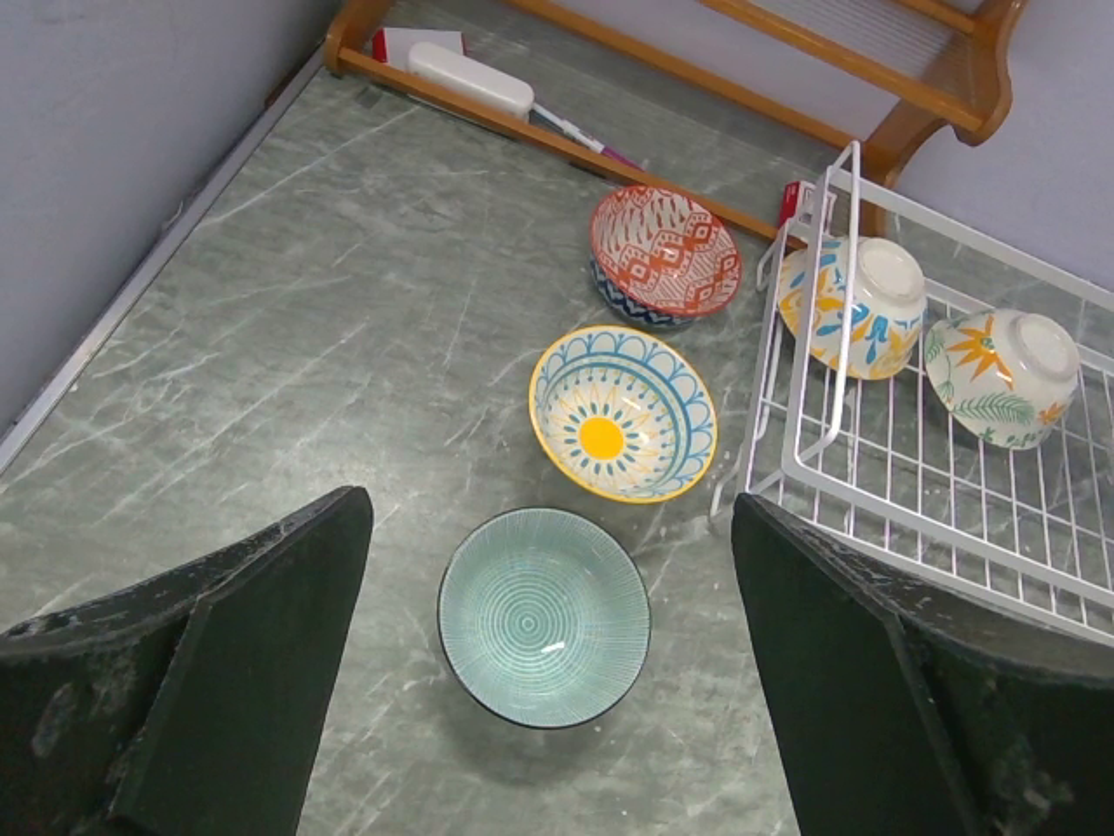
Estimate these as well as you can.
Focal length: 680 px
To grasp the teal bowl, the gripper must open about 11cm.
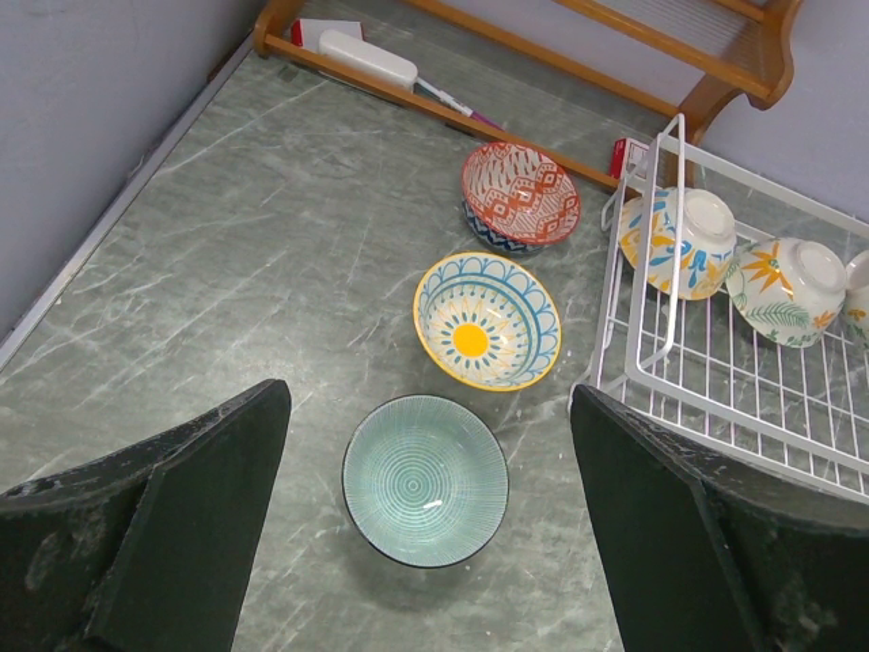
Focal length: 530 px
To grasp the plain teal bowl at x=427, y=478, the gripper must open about 11cm.
